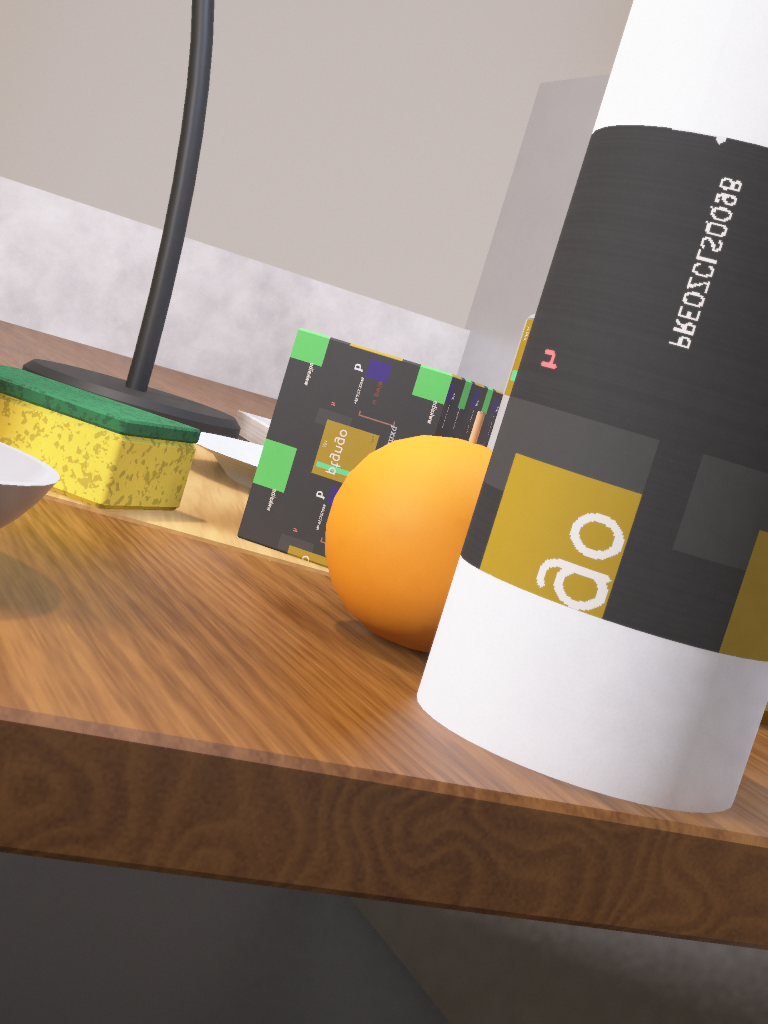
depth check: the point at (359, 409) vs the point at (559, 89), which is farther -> the point at (559, 89)
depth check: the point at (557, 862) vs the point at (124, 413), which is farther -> the point at (124, 413)
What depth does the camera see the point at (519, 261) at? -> 2.0 meters
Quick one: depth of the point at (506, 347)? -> 1.9 meters
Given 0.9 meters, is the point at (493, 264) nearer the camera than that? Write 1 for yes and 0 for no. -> 0
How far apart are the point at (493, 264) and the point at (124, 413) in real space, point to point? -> 1.5 meters
